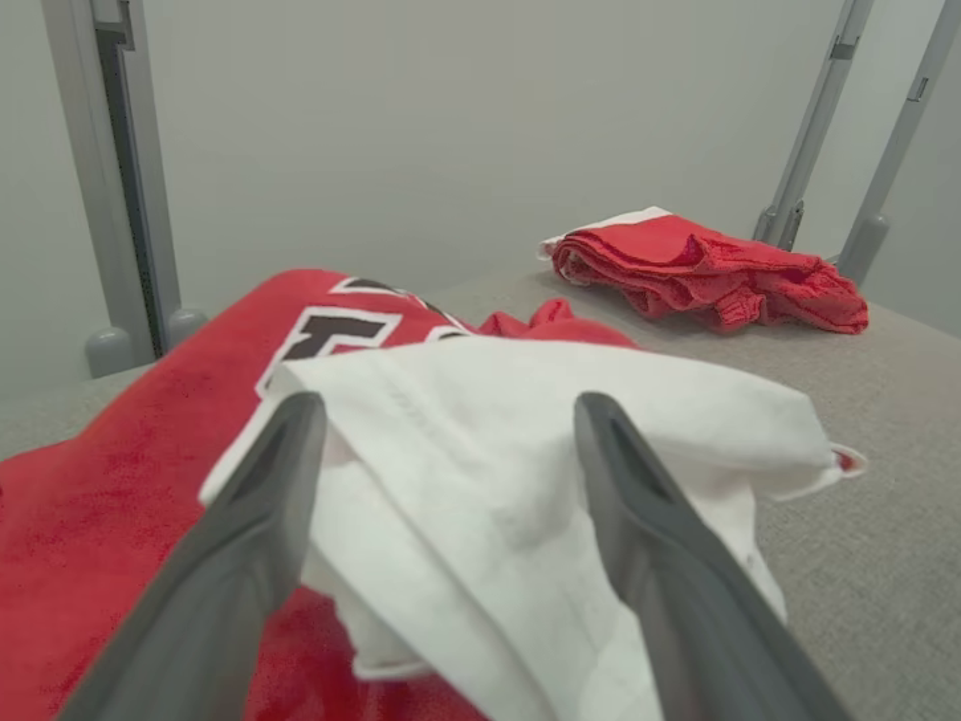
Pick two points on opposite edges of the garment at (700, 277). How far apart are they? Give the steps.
Physical size ≈ 20.2 cm
Edge pixels: (565, 236), (864, 327)
Size in the image = √((864 − 565)² + (327 − 236)²) = 313 px
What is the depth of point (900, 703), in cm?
20.1
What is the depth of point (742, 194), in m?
1.081
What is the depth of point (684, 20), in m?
0.803
